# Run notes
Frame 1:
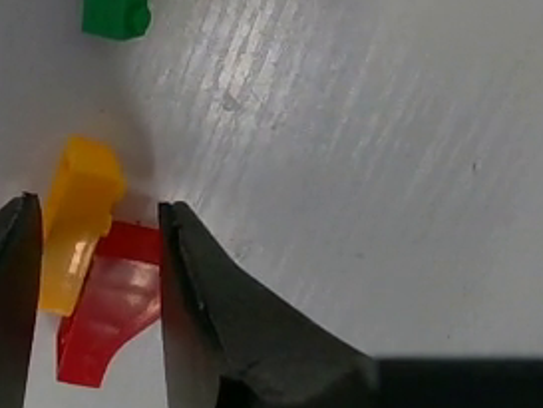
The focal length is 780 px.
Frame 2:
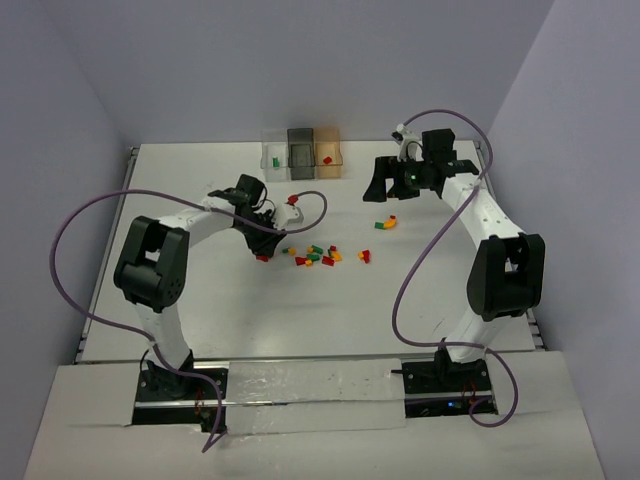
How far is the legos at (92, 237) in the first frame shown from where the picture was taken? approx. 14.9 centimeters
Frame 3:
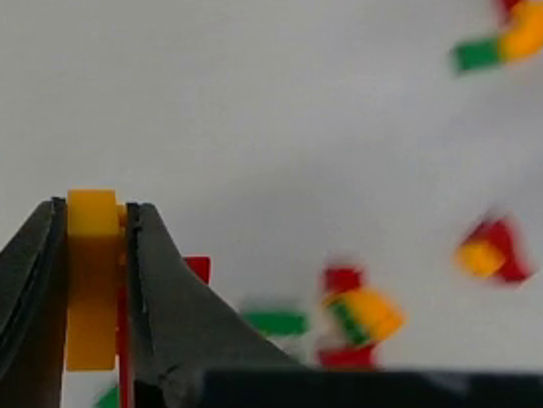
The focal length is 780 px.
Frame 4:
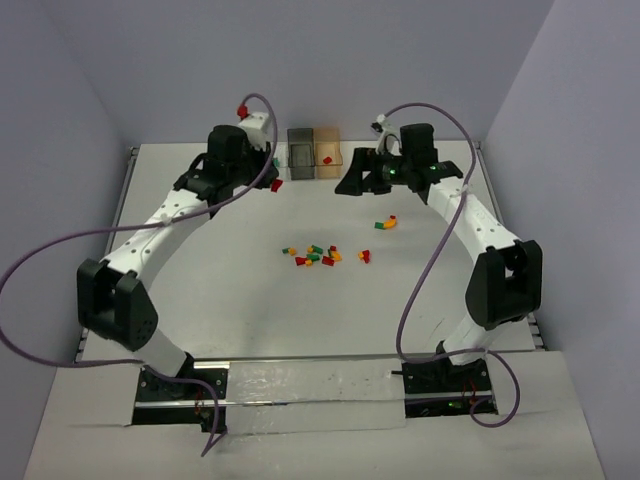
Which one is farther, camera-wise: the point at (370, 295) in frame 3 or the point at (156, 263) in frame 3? the point at (370, 295) in frame 3
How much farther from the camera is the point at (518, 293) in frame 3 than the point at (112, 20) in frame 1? 32.4 centimeters
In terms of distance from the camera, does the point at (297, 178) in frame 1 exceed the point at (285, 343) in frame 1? yes
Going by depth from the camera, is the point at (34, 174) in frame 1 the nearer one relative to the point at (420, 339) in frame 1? yes
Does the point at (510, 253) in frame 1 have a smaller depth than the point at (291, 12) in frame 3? yes
